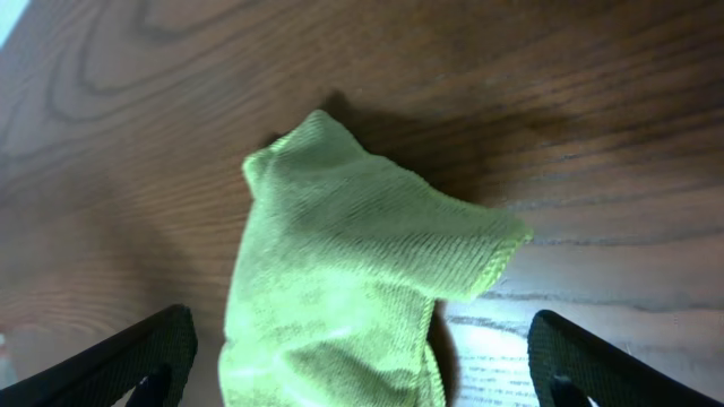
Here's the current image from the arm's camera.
Ignoring left-right and up-down, how far ahead of the fingers along the gripper's axis is the cloth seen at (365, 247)? -> approx. 41 mm
How far do you have to raise or lower the gripper, in its own frame, to point straight at the cloth? -> up by 2 mm
